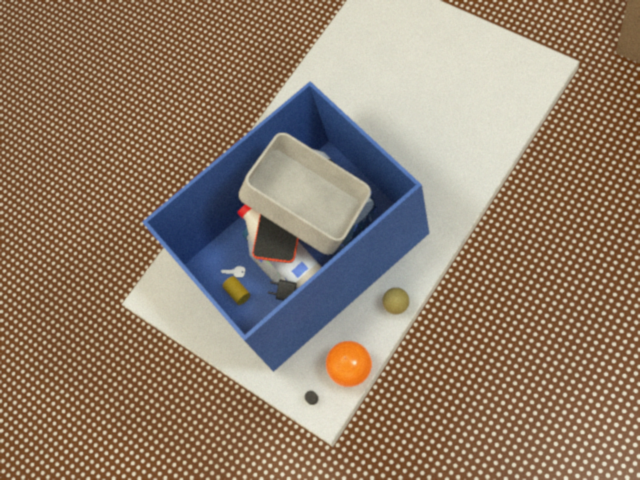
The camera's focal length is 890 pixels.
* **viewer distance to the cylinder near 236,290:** 1.70 metres
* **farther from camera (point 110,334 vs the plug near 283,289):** point 110,334
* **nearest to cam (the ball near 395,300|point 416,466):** the ball near 395,300
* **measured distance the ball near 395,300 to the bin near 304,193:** 0.26 metres
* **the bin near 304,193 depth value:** 1.57 metres
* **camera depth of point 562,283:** 2.47 metres
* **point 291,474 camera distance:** 2.40 metres
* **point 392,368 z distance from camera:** 2.46 metres
